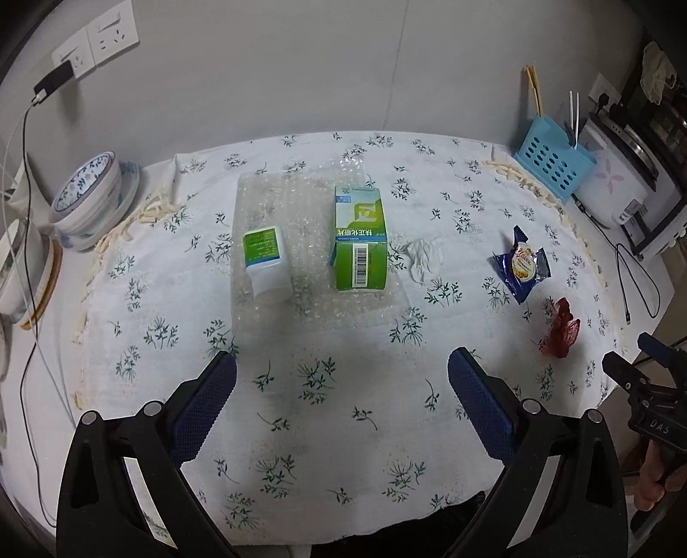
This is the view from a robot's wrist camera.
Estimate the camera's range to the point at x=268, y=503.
about 17.0 centimetres

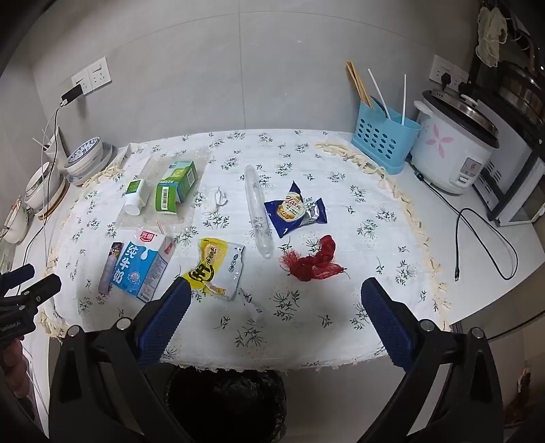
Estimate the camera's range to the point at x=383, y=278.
about 29.4 centimetres

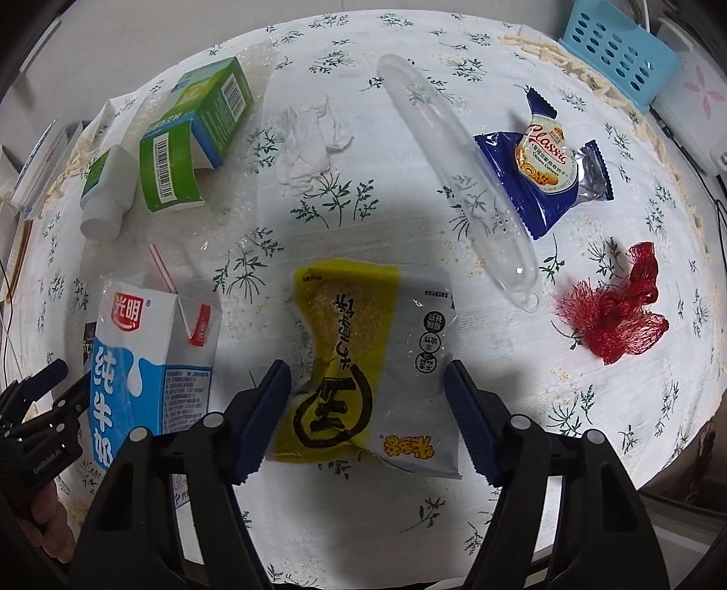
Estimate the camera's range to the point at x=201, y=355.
about 11.7 centimetres

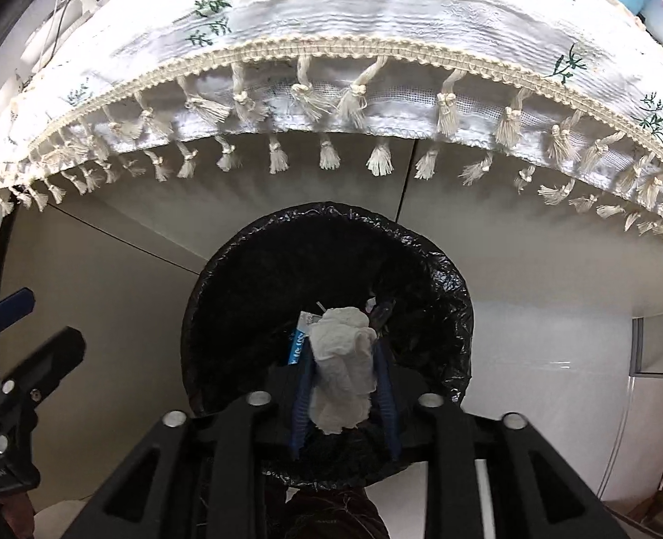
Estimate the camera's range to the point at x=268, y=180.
about 25.2 centimetres

